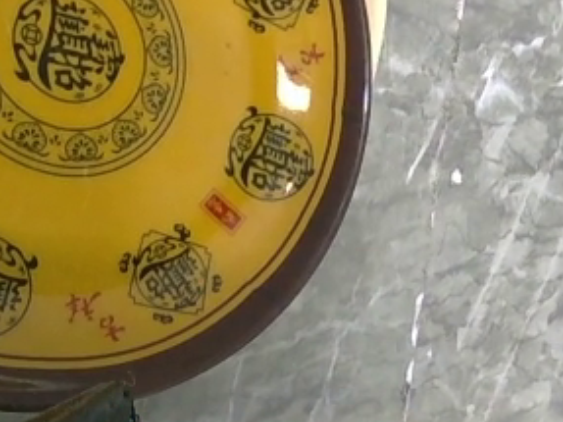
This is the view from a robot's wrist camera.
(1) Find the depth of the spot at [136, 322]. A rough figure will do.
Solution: approx. 184 millimetres
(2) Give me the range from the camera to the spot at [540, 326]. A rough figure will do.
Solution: approx. 290 millimetres
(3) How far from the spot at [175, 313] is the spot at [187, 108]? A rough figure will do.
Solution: approx. 49 millimetres
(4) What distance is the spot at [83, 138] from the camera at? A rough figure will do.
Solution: approx. 182 millimetres
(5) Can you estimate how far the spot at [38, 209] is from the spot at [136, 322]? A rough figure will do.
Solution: approx. 33 millimetres
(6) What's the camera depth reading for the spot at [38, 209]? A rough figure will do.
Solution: approx. 176 millimetres
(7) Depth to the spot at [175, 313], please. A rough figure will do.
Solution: approx. 188 millimetres
